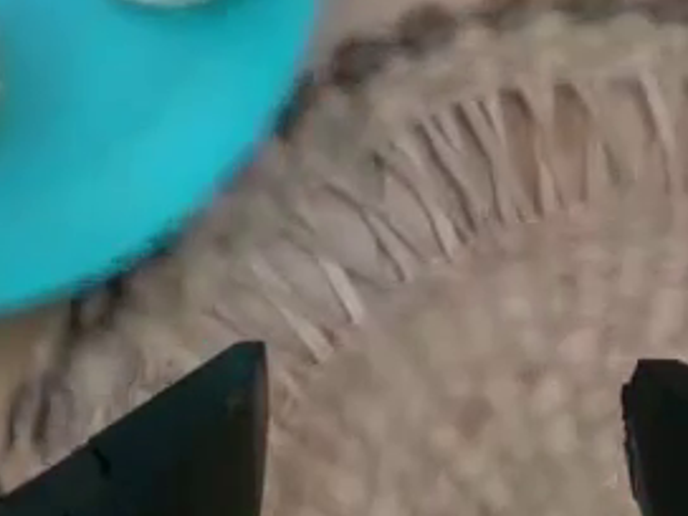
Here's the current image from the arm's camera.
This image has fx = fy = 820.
Operator: The point at (610,94): more than 0.1 meters from the lens or not?
(A) Yes
(B) No
Robot: A
Operator: What's the depth to the teal plate at (72,132)?
(A) 0.440 meters
(B) 0.215 meters
Robot: B
Operator: What depth does the camera see the point at (522,317) at?
(A) 0.047 meters
(B) 0.227 meters
(C) 0.103 meters
(D) 0.500 meters
Robot: B
Operator: the camera and the point at (431,337) more than 0.3 meters apart?
(A) Yes
(B) No
Robot: B
Operator: In the actual world, the teal plate at (72,132) is how far from the point at (196,292)?
(A) 0.052 meters
(B) 0.075 meters
(C) 0.108 meters
Robot: A
Operator: Report the depth value at the point at (196,292).
(A) 0.350 meters
(B) 0.134 meters
(C) 0.217 meters
(D) 0.083 meters
Robot: C
